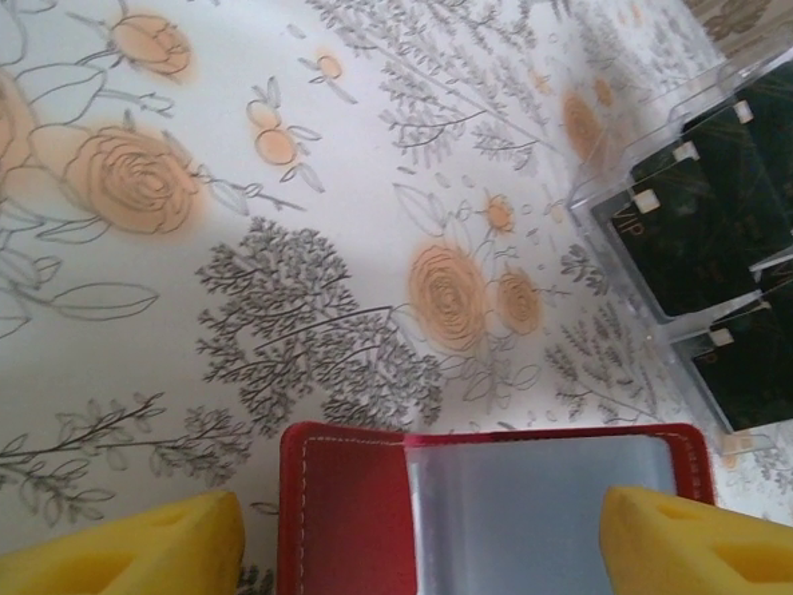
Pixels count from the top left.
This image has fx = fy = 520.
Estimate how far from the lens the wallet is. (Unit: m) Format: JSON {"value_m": 0.146}
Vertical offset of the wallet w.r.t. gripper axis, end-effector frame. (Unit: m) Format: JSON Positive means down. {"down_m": 0.047}
